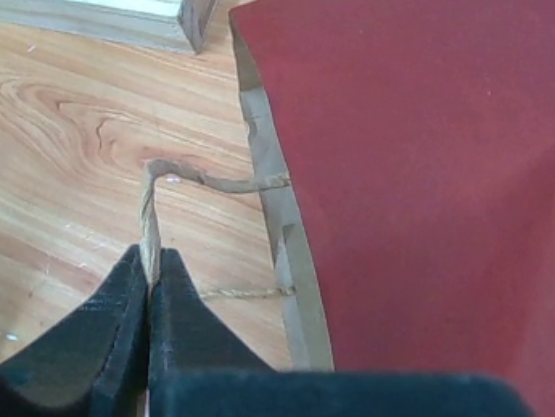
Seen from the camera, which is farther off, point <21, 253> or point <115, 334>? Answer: point <21, 253>
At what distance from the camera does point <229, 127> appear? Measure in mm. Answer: 420 mm
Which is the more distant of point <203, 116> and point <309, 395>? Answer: point <203, 116>
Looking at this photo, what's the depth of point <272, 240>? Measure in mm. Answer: 396 mm
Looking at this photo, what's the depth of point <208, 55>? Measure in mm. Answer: 436 mm
